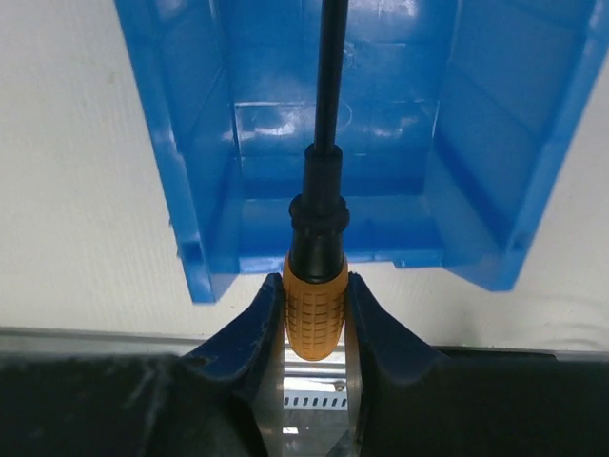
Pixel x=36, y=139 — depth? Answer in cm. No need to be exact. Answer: Pixel x=36, y=139 sits about 26 cm away.
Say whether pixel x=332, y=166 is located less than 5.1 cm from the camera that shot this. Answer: no
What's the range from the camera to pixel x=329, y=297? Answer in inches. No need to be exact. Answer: Close to 5 in.
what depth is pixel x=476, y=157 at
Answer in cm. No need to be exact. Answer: Roughly 20 cm from the viewpoint.
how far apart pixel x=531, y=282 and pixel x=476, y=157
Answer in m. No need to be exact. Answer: Roughly 0.20 m.
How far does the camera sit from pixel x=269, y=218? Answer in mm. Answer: Around 273 mm.
